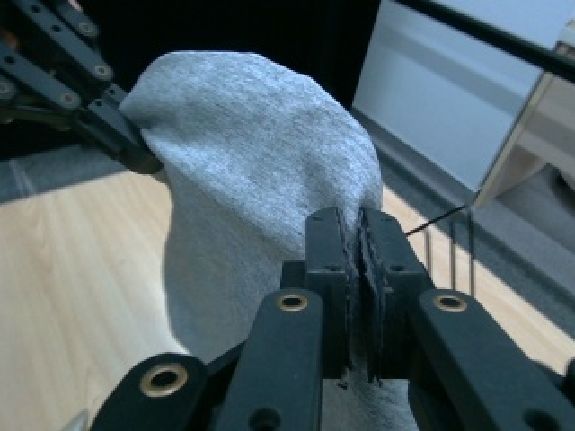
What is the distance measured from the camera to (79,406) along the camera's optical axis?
35.9 cm

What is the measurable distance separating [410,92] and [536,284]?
2.891 feet

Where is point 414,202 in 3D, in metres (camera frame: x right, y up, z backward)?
(0.512, 0.055, -1.542)

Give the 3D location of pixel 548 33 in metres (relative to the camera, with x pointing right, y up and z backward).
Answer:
(0.772, 0.540, -1.091)

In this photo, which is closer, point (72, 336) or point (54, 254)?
point (72, 336)

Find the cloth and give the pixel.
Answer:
(261,146)

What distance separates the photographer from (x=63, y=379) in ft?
1.231

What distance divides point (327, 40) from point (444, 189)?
0.762 metres

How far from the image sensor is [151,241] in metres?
0.506

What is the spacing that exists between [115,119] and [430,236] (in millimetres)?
473

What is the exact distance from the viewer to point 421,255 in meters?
0.530

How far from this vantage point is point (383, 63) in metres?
1.648

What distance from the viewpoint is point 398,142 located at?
68.25 inches

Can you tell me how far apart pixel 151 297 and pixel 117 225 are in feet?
0.419

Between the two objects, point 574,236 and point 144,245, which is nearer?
point 144,245

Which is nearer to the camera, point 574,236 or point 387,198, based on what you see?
point 387,198

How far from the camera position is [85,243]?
1.626 feet

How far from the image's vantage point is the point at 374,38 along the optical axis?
1.637 meters
